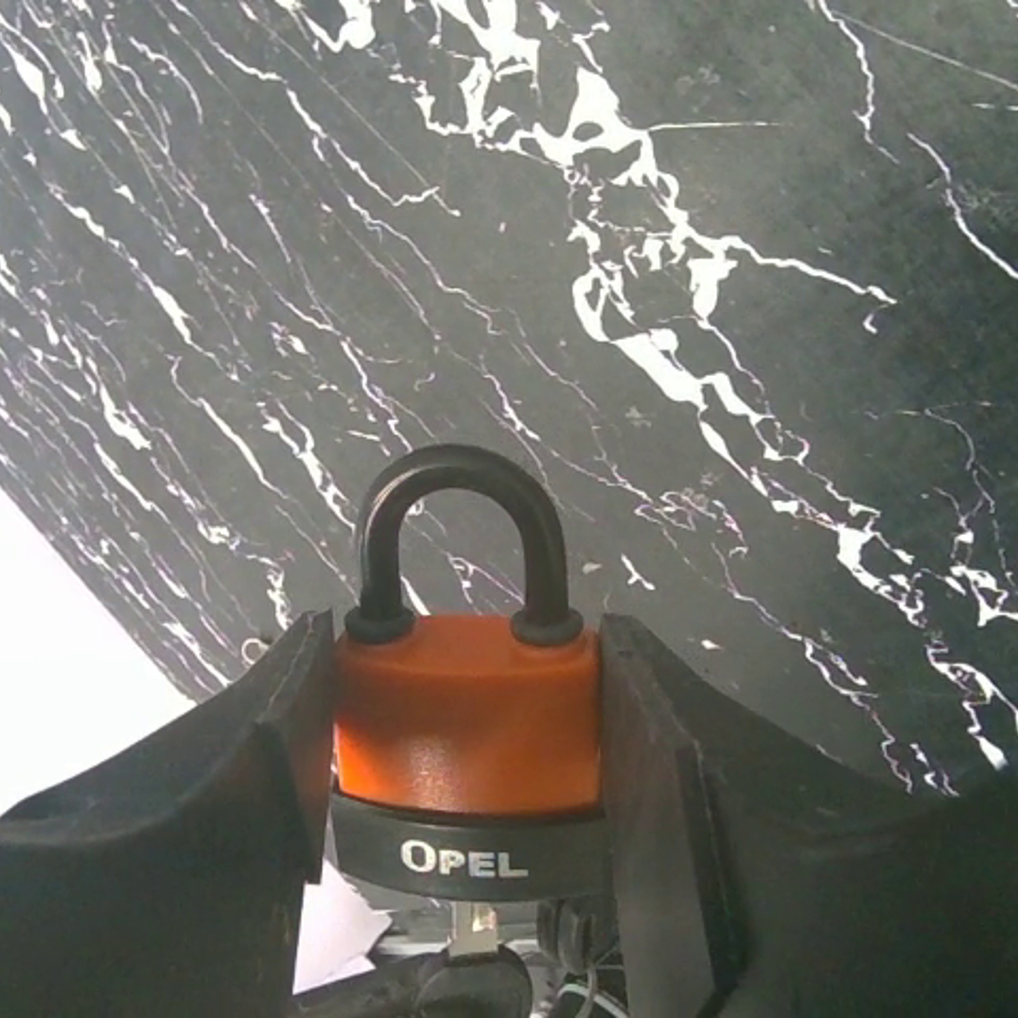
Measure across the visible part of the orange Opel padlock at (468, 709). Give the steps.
Actual span ≈ 7.1 cm
Edges: (468, 446), (468, 898)
Span in pixels = 898 − 446 = 452 px
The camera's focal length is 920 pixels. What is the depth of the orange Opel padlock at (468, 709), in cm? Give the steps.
Depth = focal length × actual span / span in pixels = 920 × 7.1 / 452 = 14.5 cm
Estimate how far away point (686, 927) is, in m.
0.087
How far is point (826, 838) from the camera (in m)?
0.054
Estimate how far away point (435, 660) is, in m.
0.139
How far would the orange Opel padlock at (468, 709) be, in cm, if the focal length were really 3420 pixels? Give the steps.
Depth = focal length × actual span / span in pixels = 3420 × 7.1 / 452 = 53.7 cm
